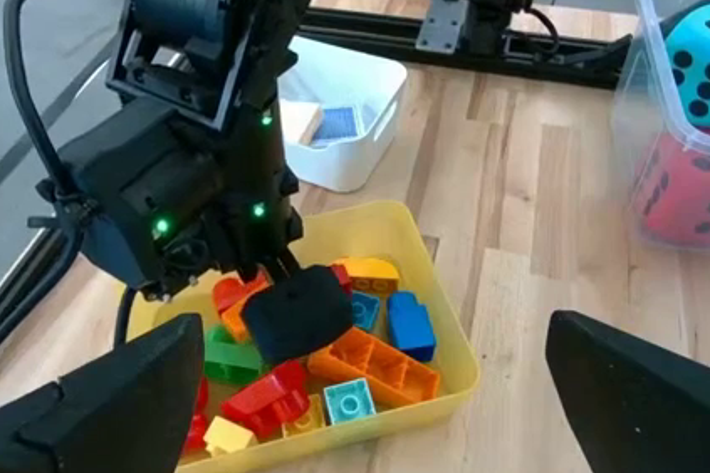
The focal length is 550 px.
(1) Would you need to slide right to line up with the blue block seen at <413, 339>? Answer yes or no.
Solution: yes
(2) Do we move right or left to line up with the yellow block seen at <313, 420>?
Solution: Easy: left.
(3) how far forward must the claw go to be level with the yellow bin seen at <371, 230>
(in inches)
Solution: Around 14.9 in to go.
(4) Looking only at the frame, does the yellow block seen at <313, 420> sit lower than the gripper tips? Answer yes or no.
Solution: Yes.
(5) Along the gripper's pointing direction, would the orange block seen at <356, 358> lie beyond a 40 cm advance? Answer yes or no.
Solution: no
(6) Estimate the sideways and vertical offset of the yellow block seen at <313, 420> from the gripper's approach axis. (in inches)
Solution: In the tool frame, pointing the fingers straight at the yellow block seen at <313, 420> calls for a shift of 0.9 in to the left and 8.3 in down.
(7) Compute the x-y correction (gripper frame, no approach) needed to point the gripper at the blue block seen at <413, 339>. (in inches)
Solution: Aligning the claw with the blue block seen at <413, 339> in the gripper's frame takes 2.2 in to the right and 6.7 in down.
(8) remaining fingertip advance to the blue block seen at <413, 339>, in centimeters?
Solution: The blue block seen at <413, 339> is 28.5 cm ahead.
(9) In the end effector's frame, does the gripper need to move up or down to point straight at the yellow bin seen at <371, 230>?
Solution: To aim directly at the yellow bin seen at <371, 230>, the end effector must shift, in its own frame, down.
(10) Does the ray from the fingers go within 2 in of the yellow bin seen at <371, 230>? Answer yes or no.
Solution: no
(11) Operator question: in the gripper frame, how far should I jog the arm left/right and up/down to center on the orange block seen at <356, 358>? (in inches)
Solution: To line the gripper up with the orange block seen at <356, 358> in its own frame, it should move 0.4 in to the right and 6.8 in down.
